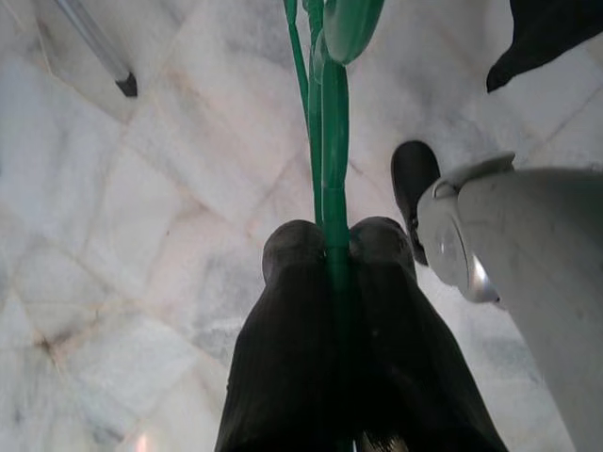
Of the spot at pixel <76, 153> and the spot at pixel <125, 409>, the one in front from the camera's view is the spot at pixel <76, 153>.
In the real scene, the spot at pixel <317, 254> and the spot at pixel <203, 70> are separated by 58.2 centimetres, point to point.
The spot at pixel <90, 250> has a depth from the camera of 71.2 centimetres.
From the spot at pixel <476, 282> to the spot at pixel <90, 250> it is 70.1 centimetres.
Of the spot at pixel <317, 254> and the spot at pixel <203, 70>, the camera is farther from the spot at pixel <203, 70>.
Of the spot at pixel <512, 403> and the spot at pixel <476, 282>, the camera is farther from the spot at pixel <512, 403>.
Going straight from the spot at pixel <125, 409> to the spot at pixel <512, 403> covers 75.3 centimetres.
